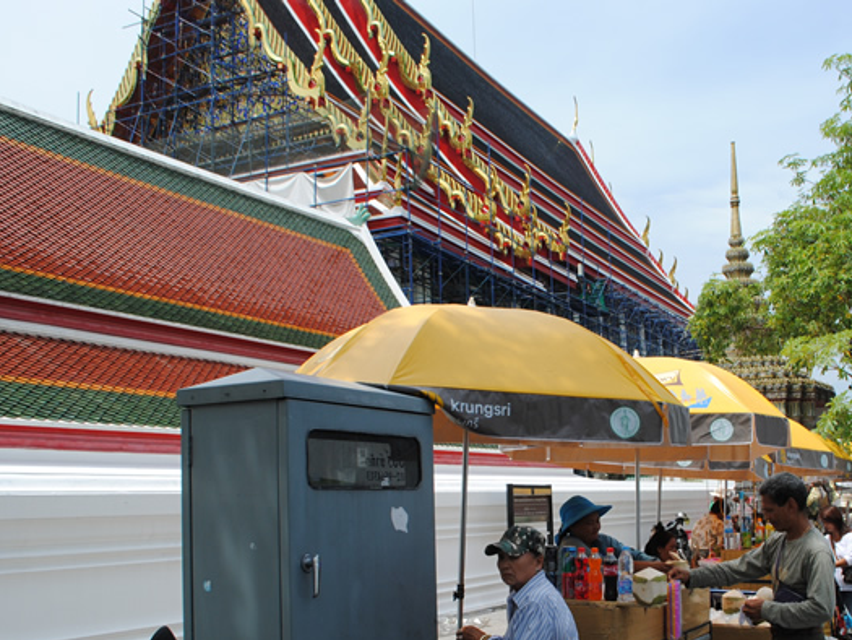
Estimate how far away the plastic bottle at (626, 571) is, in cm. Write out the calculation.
Edges: (625, 549), (626, 601)
Real size ≈ 26.2 cm
Apparent size = √((626 − 625)² + (601 − 549)²) = 52 px
Focal length ≈ 930 px
Distance from the camera = focal length × real size / apparent size = 930 × 26.2 / 52 = 468.6 cm
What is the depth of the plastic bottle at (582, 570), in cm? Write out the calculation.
Edges: (581, 548), (581, 599)
Real size ≈ 26.0 cm
Apparent size = 599 − 548 = 51 px
Distance from the camera = focal length × real size / apparent size = 930 × 26.0 / 51 = 474.1 cm
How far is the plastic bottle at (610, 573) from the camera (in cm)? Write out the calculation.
Edges: (609, 546), (612, 601)
Real size ≈ 27.3 cm
Apparent size = √((612 − 609)² + (601 − 546)²) = 55 px
Distance from the camera = focal length × real size / apparent size = 930 × 27.3 / 55 = 461.6 cm
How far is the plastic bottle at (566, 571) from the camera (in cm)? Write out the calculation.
Edges: (568, 544), (564, 598)
Real size ≈ 27.0 cm
Apparent size = √((568 − 564)² + (598 − 544)²) = 54 px
Distance from the camera = focal length × real size / apparent size = 930 × 27.0 / 54 = 465.0 cm
